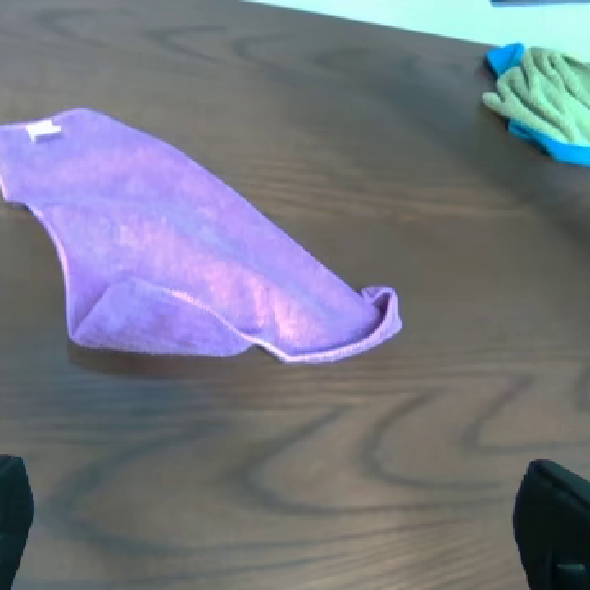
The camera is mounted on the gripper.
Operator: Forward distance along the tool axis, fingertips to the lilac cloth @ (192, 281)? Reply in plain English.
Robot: The fingertips would come level with the lilac cloth @ (192, 281) after a forward move of 282 mm.
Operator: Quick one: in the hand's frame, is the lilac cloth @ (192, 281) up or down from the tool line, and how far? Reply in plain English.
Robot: The up/down move of the end effector in its own frame that lines it up with the lilac cloth @ (192, 281) is 89 mm down.
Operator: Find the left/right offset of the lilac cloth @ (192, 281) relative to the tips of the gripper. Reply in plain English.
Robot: I need to move sideways to line up with the lilac cloth @ (192, 281), and the move is 55 mm to the left.
